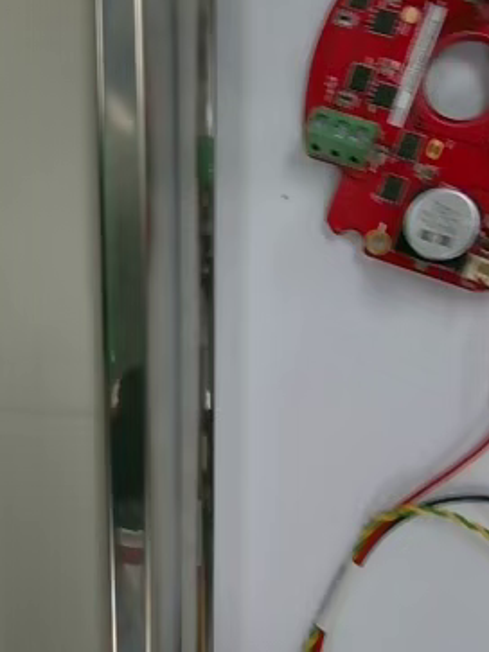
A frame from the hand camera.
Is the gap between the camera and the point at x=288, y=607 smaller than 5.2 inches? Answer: No.
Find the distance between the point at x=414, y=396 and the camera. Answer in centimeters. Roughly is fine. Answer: 20
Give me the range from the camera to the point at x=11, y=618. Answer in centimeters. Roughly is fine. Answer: 22
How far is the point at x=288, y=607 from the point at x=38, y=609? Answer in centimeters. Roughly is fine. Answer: 8
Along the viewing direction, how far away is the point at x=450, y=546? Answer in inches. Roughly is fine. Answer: 8
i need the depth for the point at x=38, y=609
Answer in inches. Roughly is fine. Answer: 8
